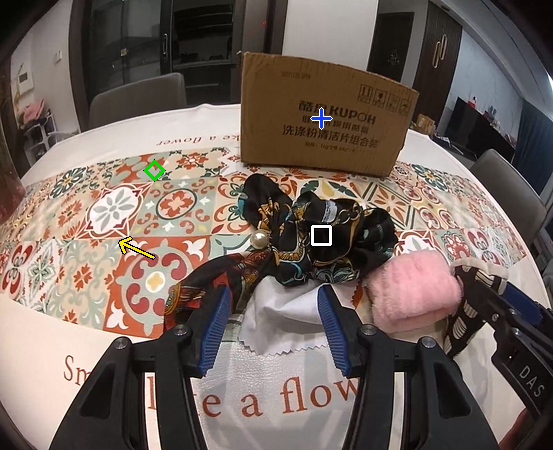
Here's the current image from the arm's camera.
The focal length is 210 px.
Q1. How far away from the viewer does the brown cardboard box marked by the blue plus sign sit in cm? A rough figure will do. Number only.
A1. 23

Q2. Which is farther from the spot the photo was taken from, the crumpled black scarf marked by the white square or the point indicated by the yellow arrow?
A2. point indicated by the yellow arrow

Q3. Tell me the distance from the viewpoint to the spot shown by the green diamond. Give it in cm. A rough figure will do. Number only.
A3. 26

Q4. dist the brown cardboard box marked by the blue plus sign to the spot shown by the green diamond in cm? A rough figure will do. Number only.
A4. 24

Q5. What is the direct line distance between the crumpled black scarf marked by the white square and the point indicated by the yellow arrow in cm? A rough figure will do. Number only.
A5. 19

